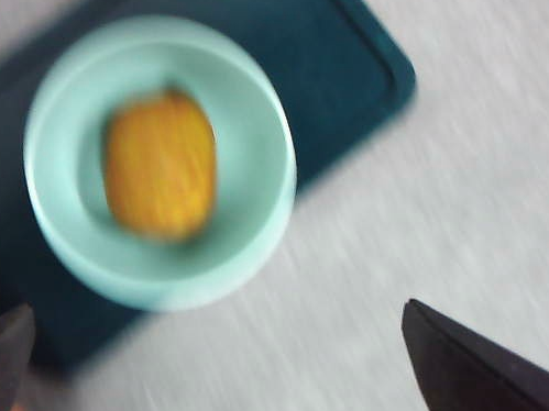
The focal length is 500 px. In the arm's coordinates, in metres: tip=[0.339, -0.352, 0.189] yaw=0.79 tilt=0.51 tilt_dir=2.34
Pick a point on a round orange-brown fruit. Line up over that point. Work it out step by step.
Round orange-brown fruit: pixel (160, 146)
Spot straight below the gripper: (220, 290)
Error right in the image ≈ -0.029 m
Error up in the image ≈ 0.072 m
Image right, in the arm's axes = (cos(yaw), sin(yaw)) = (cos(0.79), sin(0.79)) = (0.704, 0.710)
Image up, in the arm's axes = (-sin(yaw), cos(yaw)) = (-0.710, 0.704)
Move = error right × image right + error up × image up = -0.029 × (0.704, 0.710) + 0.072 × (-0.710, 0.704) = (-0.072, 0.030) m
Goal = tip + move = (0.339, -0.352) + (-0.072, 0.030) = (0.267, -0.322) m
Distance to move = √((-0.072)² + 0.030²) = 0.078 m
Lined up to begin with (within 0.02 m)? 0.078 ≥ 0.02, so no
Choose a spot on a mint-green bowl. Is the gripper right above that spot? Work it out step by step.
Mint-green bowl: pixel (142, 55)
Spot straight below the gripper: (220, 290)
Error right in the image ≈ -0.038 m
Error up in the image ≈ 0.118 m
Image right, in the arm's axes = (cos(yaw), sin(yaw)) = (cos(0.79), sin(0.79)) = (0.704, 0.710)
Image up, in the arm's axes = (-sin(yaw), cos(yaw)) = (-0.710, 0.704)
Move = error right × image right + error up × image up = -0.038 × (0.704, 0.710) + 0.118 × (-0.710, 0.704) = (-0.111, 0.056) m
Goal = tip + move = (0.339, -0.352) + (-0.111, 0.056) = (0.228, -0.296) m
Distance to move = √((-0.111)² + 0.056²) = 0.124 m
Lined up (within 0.02 m)? 0.124 ≥ 0.02, so no
